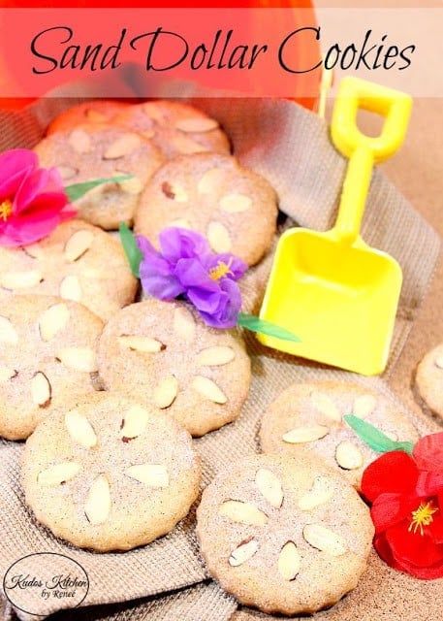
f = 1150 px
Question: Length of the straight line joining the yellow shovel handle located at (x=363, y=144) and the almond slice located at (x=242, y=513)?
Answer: 211 millimetres

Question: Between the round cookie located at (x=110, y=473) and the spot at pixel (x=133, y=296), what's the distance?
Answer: 122 millimetres

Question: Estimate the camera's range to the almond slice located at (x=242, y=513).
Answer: 479 millimetres

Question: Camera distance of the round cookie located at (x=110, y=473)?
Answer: 486 millimetres

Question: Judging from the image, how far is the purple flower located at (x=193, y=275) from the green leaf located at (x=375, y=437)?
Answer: 112 millimetres

